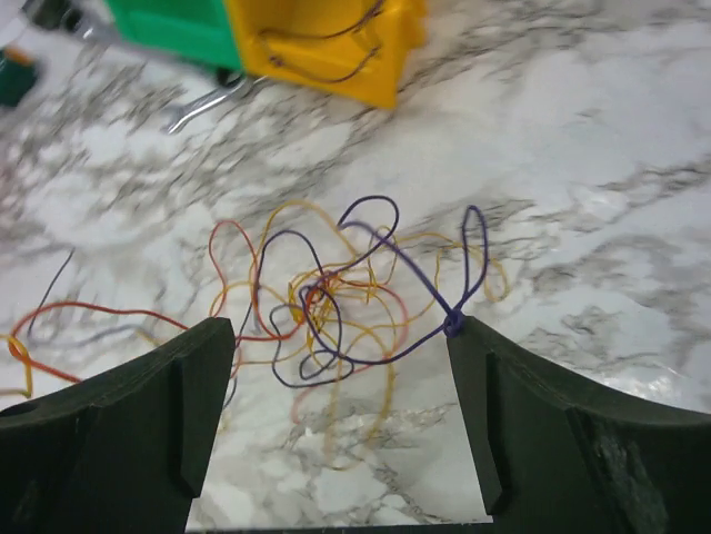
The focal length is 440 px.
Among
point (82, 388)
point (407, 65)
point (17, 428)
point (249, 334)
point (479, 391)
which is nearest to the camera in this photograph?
point (17, 428)

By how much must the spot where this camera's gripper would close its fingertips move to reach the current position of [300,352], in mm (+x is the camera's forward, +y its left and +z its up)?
(193, 39, -45)

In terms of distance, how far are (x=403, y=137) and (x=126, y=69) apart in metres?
0.28

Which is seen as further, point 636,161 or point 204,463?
point 636,161

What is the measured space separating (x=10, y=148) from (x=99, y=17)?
0.550 feet

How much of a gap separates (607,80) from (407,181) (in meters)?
0.14

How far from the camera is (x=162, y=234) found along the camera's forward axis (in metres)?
0.39

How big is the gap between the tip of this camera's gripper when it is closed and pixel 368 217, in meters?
0.19

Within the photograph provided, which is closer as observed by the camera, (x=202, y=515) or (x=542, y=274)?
(x=542, y=274)

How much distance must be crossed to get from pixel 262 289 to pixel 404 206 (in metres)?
0.13

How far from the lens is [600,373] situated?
277 millimetres

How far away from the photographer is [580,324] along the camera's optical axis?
0.923ft

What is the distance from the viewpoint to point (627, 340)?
0.27 metres

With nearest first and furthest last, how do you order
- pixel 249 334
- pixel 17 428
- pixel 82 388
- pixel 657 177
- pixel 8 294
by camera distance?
pixel 17 428
pixel 82 388
pixel 657 177
pixel 249 334
pixel 8 294

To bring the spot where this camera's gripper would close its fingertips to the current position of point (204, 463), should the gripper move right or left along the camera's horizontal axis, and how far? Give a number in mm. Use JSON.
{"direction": "left", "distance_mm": 35}

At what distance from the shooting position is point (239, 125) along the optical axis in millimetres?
366

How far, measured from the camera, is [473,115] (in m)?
0.31

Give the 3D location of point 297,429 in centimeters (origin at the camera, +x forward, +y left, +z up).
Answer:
(34.1, 4.8, -12.6)

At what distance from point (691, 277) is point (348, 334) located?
0.741ft

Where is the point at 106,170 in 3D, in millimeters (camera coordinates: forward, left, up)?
(411, 240, 94)

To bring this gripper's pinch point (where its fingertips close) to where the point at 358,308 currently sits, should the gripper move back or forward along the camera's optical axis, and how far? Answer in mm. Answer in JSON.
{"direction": "forward", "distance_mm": 180}

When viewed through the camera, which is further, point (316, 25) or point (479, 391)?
point (316, 25)

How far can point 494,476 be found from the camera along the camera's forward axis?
9.9cm

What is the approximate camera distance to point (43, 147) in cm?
43.7

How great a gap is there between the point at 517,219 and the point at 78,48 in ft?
1.47

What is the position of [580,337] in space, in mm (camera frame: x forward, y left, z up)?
(281, -144, -44)

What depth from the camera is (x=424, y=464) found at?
1.015 ft
